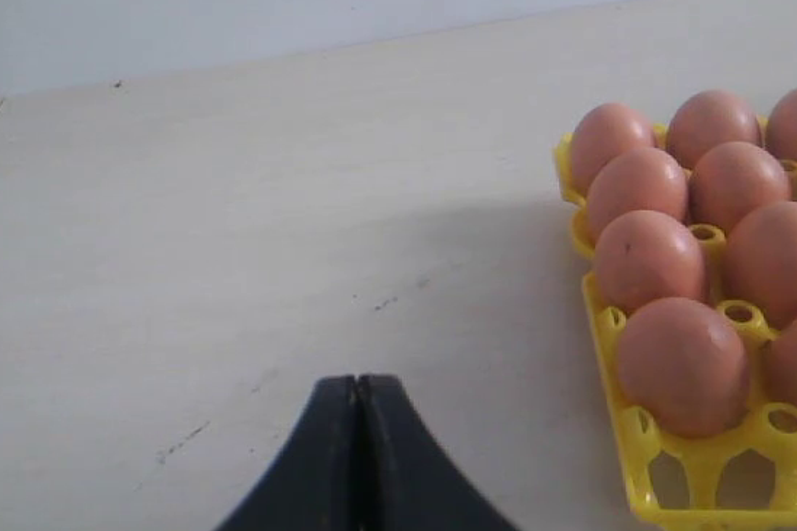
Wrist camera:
**Question:** left or right of the gripper, the tray at (700, 505)?
**Answer:** Right

**Question:** To point directly at the tray at (700, 505), which way does the arm need to shift in the wrist camera view, upward or downward?
**Answer:** Down

**Question:** Need depth of the tray at (700, 505) from the camera.
**Answer:** About 239 millimeters

